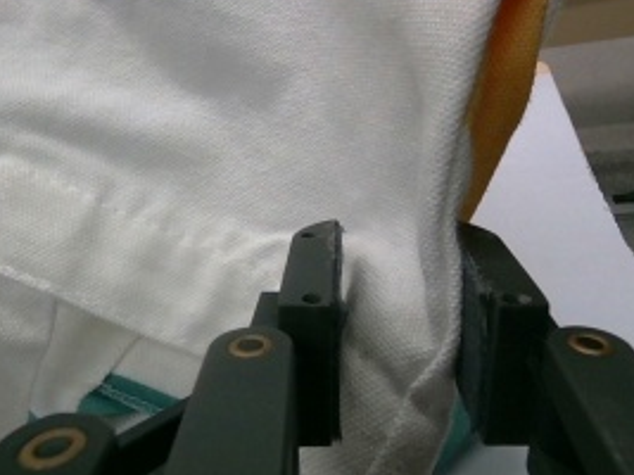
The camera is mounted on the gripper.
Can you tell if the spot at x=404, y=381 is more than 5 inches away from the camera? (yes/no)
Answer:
no
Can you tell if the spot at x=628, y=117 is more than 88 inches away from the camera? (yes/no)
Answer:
no
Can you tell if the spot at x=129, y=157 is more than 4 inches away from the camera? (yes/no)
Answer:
yes
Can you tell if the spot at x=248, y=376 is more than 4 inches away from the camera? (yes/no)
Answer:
no
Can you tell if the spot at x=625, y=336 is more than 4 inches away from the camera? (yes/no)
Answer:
yes
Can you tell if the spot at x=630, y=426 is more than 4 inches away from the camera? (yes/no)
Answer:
no
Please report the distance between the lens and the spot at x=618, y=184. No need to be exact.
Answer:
54 inches
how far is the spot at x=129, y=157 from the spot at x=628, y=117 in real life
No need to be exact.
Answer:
75 inches
